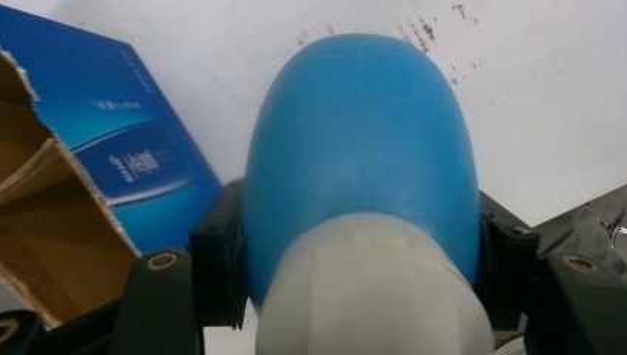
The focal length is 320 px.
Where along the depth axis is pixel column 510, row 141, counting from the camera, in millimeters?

Maybe 332 mm.

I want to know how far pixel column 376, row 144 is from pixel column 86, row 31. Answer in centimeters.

30.9 cm or so.

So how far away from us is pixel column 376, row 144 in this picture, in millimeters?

It's about 74 mm away.

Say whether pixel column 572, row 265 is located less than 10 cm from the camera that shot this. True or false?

true

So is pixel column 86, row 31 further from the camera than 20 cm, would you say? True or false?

true

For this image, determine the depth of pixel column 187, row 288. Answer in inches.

2.4 in, roughly.

